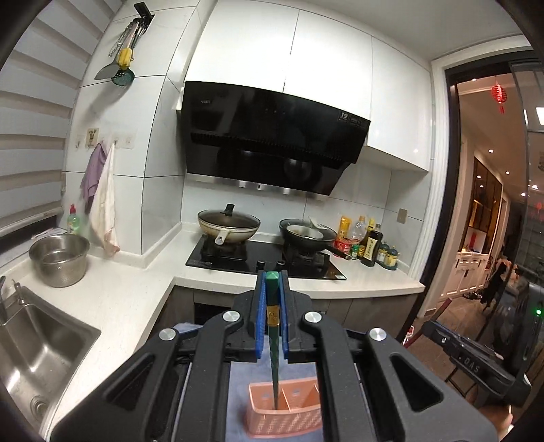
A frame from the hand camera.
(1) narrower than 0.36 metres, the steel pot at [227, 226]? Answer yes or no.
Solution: Yes.
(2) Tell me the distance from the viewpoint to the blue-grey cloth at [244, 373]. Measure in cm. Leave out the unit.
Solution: 42.0
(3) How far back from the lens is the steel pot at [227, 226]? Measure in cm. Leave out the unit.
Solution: 95.0
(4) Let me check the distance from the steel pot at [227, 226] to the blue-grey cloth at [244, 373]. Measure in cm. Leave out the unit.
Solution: 65.5
